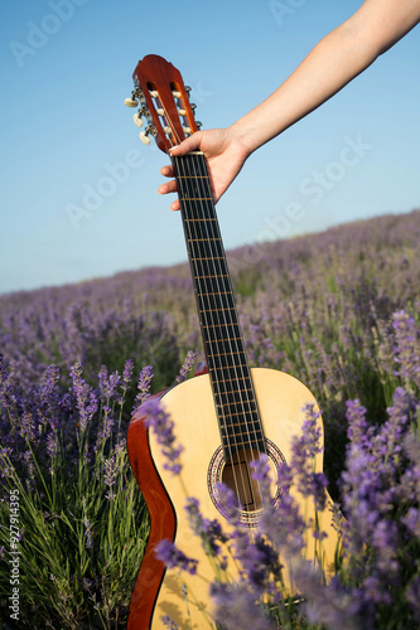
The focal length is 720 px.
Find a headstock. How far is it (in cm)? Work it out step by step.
Pixel: (162, 102)
Opposite edges: (148, 54), (174, 145)
Apparent size = sqrt((174 - 148)^2 + (145 - 54)^2) = 95 px
Real size: about 14.5 cm
Distance from the camera = focal length * real size / apparent size = 720 * 14.5 / 95 = 109.9 cm
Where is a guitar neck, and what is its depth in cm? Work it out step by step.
Pixel: (217, 309)
Opposite edges: (187, 155), (245, 447)
Apparent size = sqrt((245 - 187)^2 + (447 - 155)^2) = 298 px
Real size: about 40.6 cm
Distance from the camera = focal length * real size / apparent size = 720 * 40.6 / 298 = 98.1 cm
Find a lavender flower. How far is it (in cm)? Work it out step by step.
Pixel: (164, 434)
Opposite edges: (150, 400), (178, 474)
Apparent size = sqrt((178 - 150)^2 + (474 - 400)^2) = 79 px
Real size: about 8.1 cm
Distance from the camera = focal length * real size / apparent size = 720 * 8.1 / 79 = 73.8 cm
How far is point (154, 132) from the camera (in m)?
1.10
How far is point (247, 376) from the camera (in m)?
0.95
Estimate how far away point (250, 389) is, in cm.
94.0
